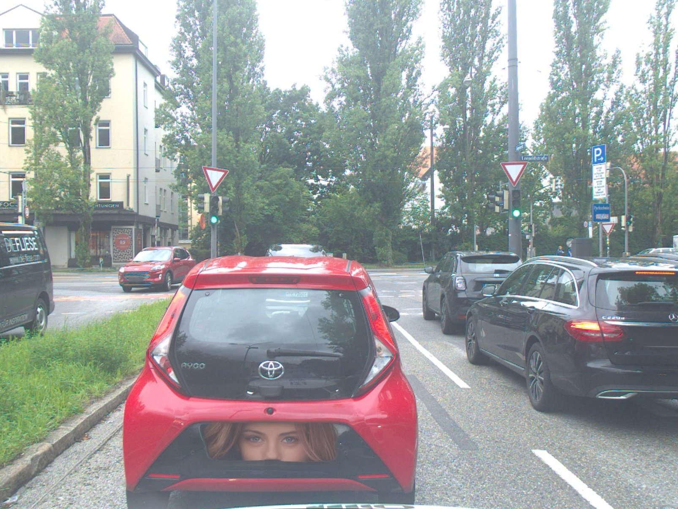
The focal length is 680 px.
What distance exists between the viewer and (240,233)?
52852mm

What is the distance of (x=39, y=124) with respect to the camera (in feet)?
189

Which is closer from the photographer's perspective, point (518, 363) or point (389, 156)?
point (518, 363)

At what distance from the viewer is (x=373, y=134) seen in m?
52.9

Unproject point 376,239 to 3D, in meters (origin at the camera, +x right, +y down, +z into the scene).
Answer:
(2.92, -1.13, 53.18)

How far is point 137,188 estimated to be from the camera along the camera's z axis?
5960cm

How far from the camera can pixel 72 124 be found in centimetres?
4909

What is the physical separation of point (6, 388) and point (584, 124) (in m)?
57.6

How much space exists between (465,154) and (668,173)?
2009 centimetres

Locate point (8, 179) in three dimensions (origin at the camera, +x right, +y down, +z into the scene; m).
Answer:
(-27.90, -6.03, 57.17)

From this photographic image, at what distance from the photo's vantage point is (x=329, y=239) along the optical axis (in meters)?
61.8

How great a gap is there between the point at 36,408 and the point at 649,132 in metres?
62.1

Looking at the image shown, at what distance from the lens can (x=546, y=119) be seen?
196 ft

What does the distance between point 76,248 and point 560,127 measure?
42.8 meters

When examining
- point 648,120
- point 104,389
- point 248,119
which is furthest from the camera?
point 648,120

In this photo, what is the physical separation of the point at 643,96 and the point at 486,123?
17352 millimetres

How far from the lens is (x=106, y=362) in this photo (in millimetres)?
7347

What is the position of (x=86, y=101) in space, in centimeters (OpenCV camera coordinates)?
(-1935, -1116, 5189)

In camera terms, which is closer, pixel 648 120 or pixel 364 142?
pixel 364 142

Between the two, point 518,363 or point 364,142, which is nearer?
point 518,363

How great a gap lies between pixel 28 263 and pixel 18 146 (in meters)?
51.5

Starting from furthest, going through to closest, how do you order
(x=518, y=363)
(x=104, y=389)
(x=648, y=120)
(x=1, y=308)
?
(x=648, y=120)
(x=1, y=308)
(x=518, y=363)
(x=104, y=389)

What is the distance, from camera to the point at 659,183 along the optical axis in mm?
60883
